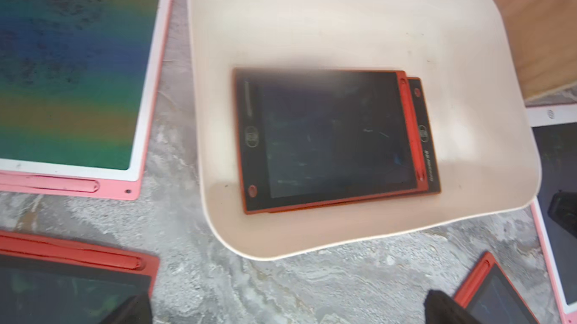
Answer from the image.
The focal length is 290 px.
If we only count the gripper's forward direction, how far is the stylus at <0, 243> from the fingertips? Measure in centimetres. 10.6 cm
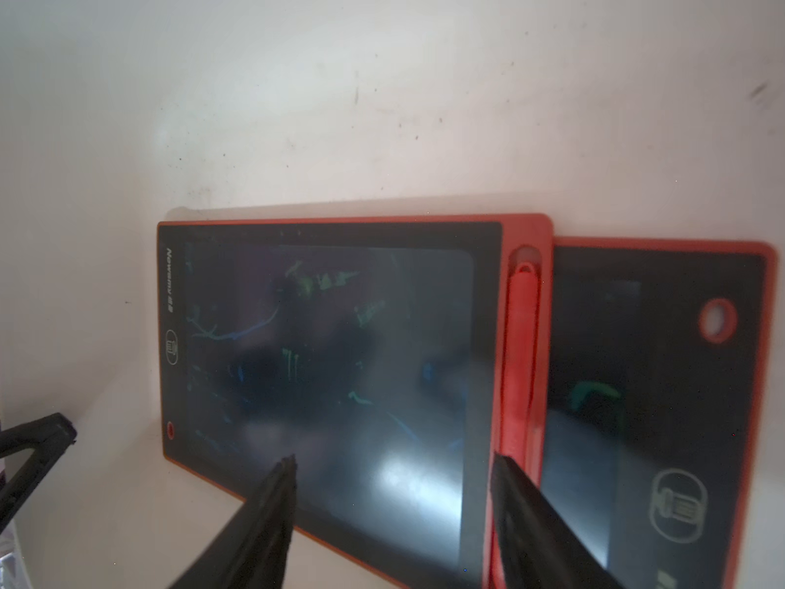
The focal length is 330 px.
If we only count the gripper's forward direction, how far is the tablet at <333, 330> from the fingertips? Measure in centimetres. 6.4 cm
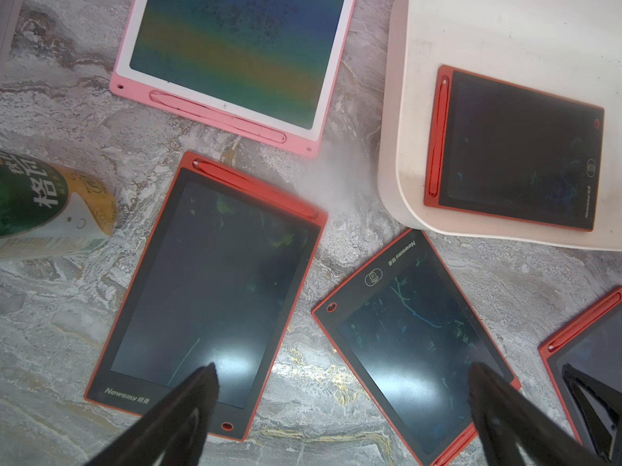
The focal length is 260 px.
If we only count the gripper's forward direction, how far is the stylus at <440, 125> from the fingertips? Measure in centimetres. 23.5 cm
